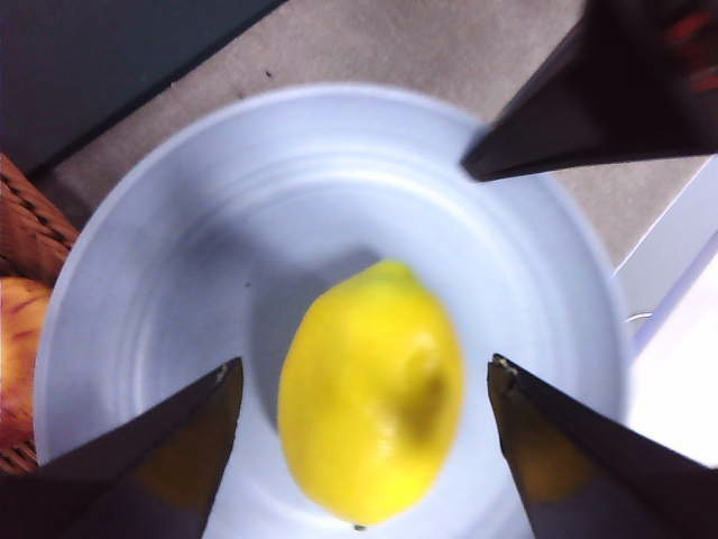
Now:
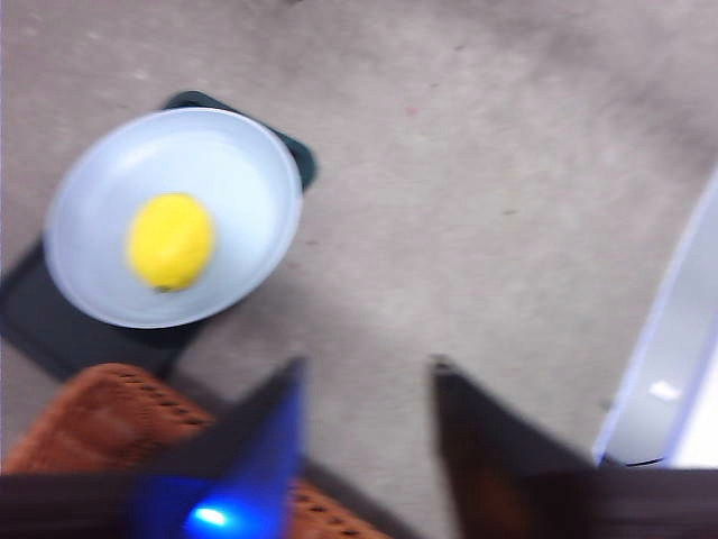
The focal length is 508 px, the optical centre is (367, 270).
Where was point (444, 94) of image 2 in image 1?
out of view
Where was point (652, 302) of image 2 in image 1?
[622, 255]
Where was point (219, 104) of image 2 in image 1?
out of view
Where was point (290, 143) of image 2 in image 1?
out of view
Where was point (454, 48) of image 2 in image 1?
out of view
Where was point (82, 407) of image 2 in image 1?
out of view
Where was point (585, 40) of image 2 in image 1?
out of view
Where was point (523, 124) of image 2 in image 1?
[549, 20]
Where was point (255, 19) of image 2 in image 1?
out of view
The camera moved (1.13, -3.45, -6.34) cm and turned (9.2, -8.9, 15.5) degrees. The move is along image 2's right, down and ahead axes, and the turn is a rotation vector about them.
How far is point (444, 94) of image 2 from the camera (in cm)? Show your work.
Match in image 1: out of view, so can't triangulate
Estimated depth: about 47.8 cm
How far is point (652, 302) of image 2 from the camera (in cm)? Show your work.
Match in image 1: (622, 255)
Lens distortion: small
With the camera's turn undone = (622, 255) rotated by (-9.2, 8.9, -15.5) degrees = (725, 253)
Shift in x = 725 - 652 = 73 px
Pixels from centre = 725 - 367 = 358 px
Depth = (focal length * move right - pixels from centre * move ahead) / shift = (508 * 1.13 - 358 * (-6.34)) / 73 = (574.04 - (-2269.72)) / 73 = 2843.76 / 73 = 39.0 cm
